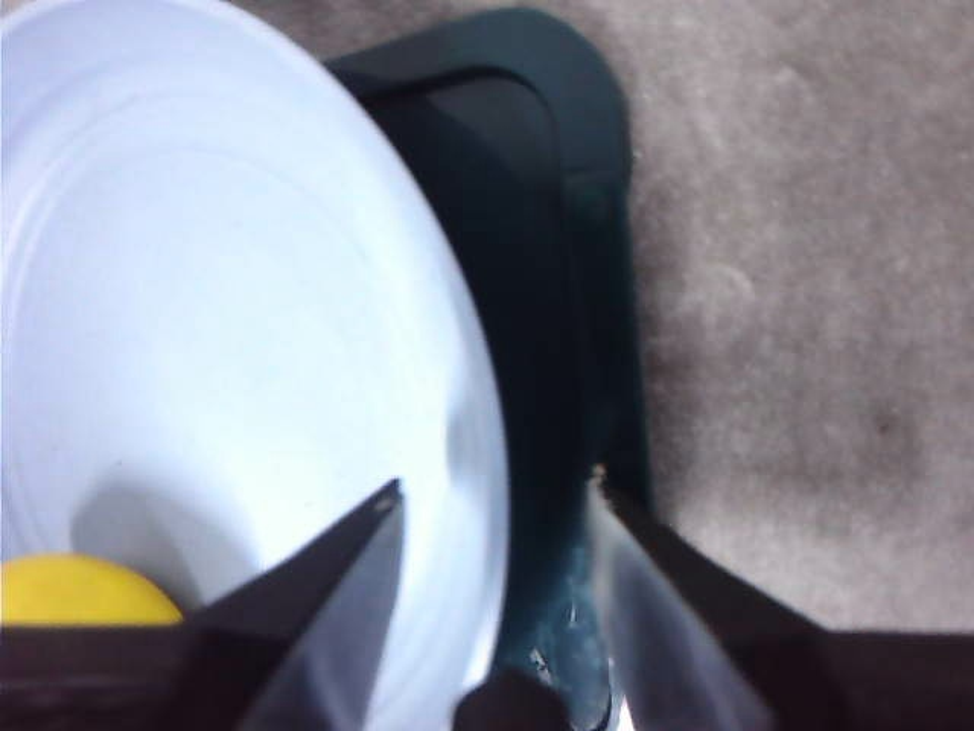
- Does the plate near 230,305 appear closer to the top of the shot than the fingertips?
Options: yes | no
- yes
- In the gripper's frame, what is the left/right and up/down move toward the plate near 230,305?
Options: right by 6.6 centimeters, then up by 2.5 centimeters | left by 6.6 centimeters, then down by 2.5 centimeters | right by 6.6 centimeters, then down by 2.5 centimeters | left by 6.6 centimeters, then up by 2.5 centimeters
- left by 6.6 centimeters, then up by 2.5 centimeters
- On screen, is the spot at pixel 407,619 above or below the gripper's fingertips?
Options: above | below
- below
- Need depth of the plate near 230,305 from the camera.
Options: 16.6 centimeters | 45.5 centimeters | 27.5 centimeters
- 16.6 centimeters
